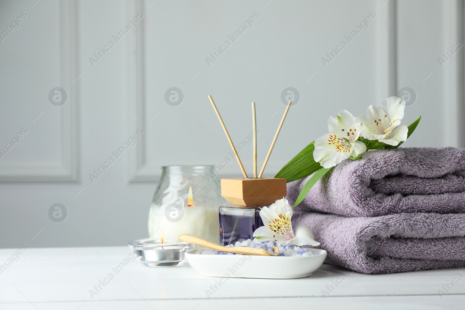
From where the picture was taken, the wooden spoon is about 22.6 inches away.
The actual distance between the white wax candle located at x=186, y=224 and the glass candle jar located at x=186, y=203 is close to 1.1 inches.
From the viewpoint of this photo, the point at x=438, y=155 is 24.2 inches away.
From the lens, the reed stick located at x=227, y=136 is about 26.3 inches away.
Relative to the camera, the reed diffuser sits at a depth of 23.9 inches.
